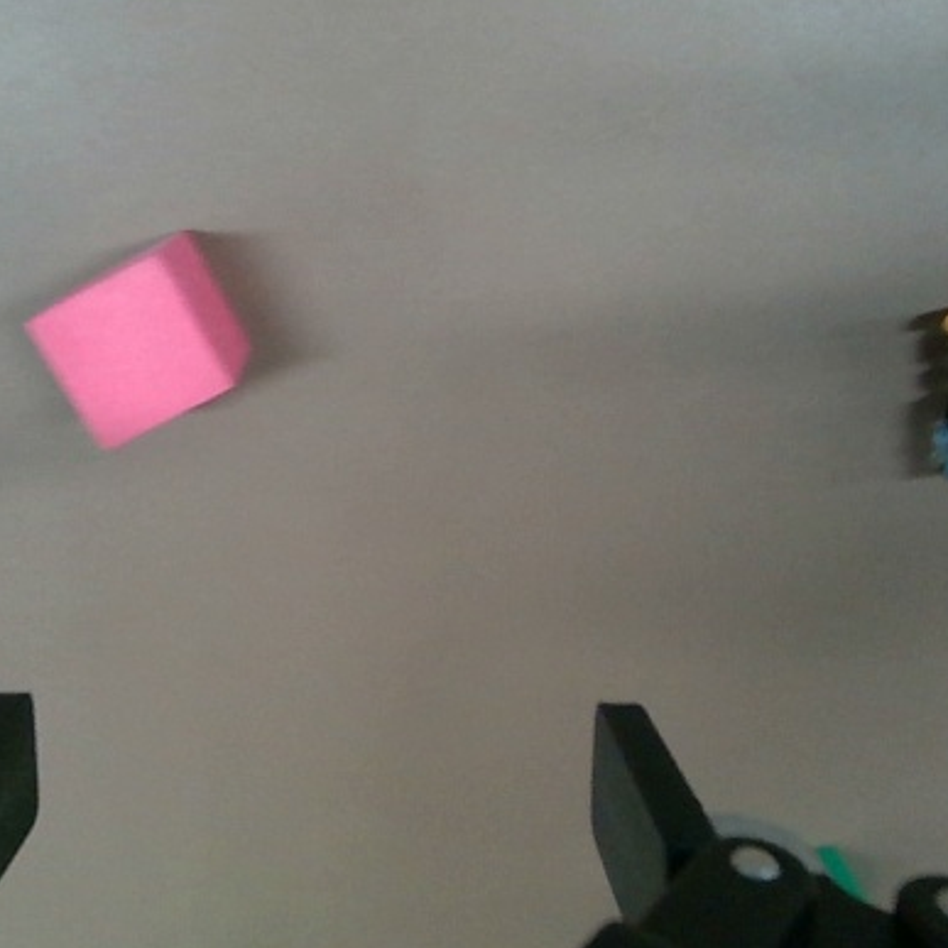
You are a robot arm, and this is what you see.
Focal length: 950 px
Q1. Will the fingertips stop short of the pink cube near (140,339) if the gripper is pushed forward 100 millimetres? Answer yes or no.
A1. yes

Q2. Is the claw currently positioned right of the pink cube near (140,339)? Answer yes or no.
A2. yes

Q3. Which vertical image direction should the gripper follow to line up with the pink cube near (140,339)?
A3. up

